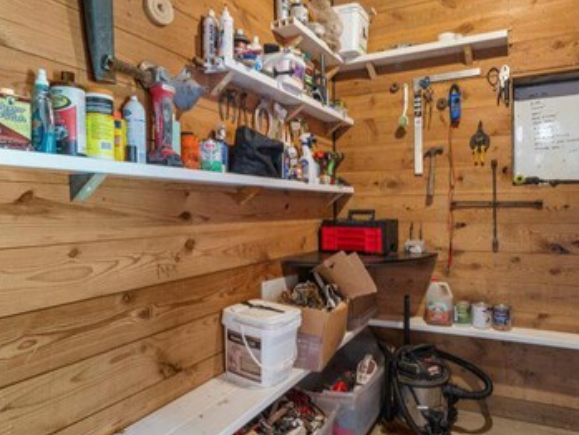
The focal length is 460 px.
depth order the spot at x=58, y=39 vs the spot at x=445, y=97 - farther: the spot at x=445, y=97
depth order the shop vacuum vs the white plastic bucket at pixel x=261, y=341 - farther: the shop vacuum
depth order the spot at x=503, y=259 vs the spot at x=70, y=316 - farther: the spot at x=503, y=259
